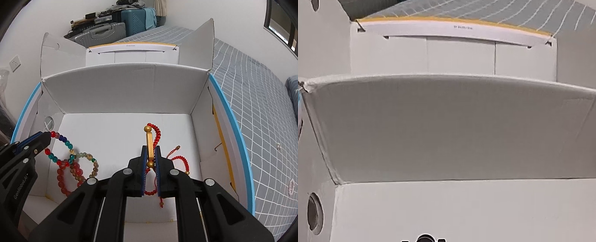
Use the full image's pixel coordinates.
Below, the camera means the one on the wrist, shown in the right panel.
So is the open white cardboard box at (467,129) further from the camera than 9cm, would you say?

Yes.

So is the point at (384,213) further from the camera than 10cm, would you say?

Yes.

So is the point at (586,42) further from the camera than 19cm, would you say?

Yes.

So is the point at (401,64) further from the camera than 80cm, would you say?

No.

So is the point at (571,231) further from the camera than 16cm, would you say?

Yes.

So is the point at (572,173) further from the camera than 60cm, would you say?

No.

